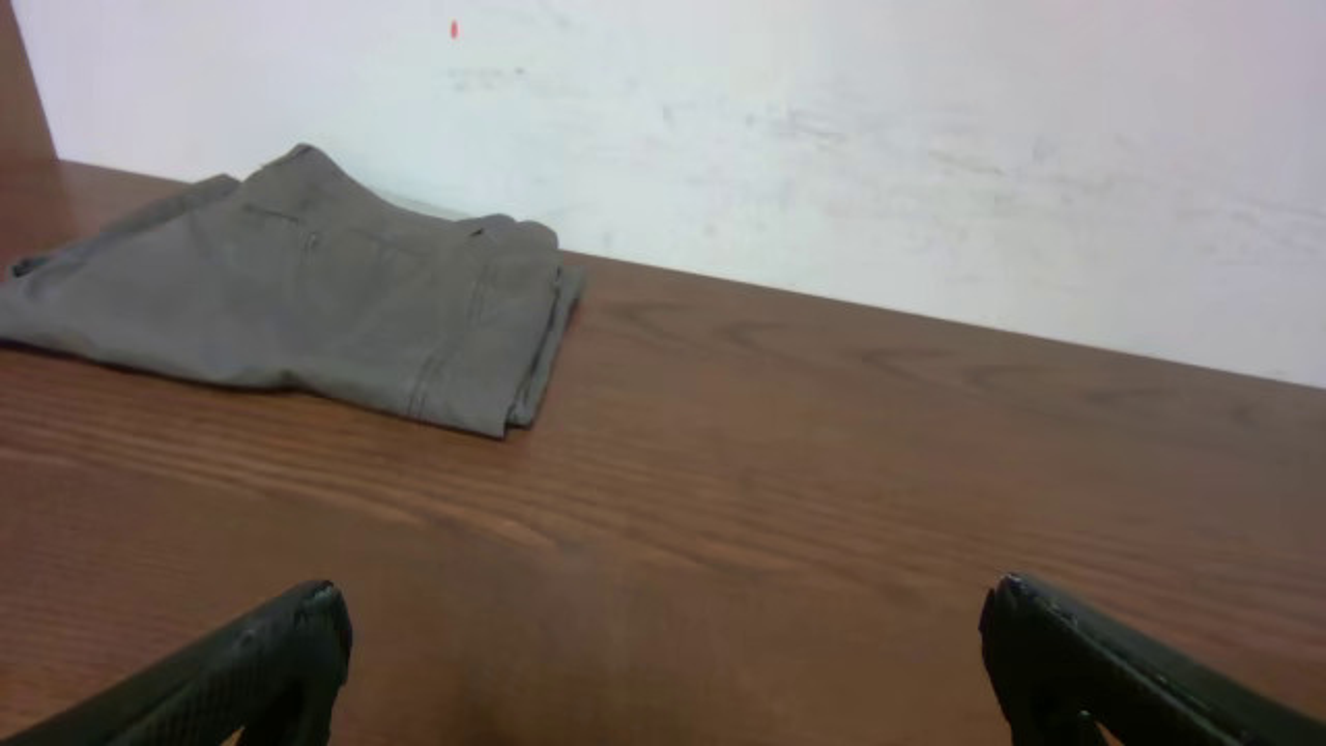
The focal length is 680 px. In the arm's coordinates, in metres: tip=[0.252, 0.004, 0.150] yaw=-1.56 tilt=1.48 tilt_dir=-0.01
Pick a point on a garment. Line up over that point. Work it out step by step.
Garment: at (270, 282)
Going straight down, the gripper lands: below the picture
Gap right in the picture ≈ -0.227 m
Gap up in the picture ≈ 0.325 m
Picture right, in the arm's axes = (cos(yaw), sin(yaw)) = (cos(-1.56), sin(-1.56)) = (0.011, -1.000)
Picture up, in the arm's axes = (-sin(yaw), cos(yaw)) = (1.000, 0.011)
Move = gap right * picture right + gap up * picture up = -0.227 * (0.011, -1.000) + 0.325 * (1.000, 0.011) = (0.323, 0.231) m
New position = tip + move = (0.252, 0.004) + (0.323, 0.231) = (0.575, 0.235) m
Length of the move = sqrt(0.323^2 + 0.231^2) = 0.397 m
Already lined up (within 0.02 m)? 0.397 >= 0.02, so no
